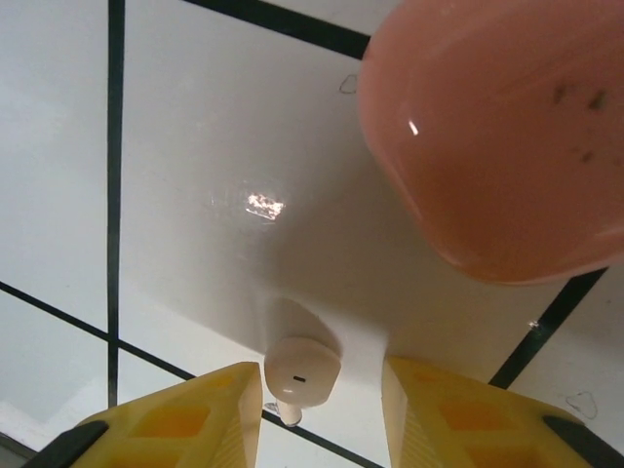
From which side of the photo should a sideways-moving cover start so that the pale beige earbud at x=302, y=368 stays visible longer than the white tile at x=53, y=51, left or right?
left
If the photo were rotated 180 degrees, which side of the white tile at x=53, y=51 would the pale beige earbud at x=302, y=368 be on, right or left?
left
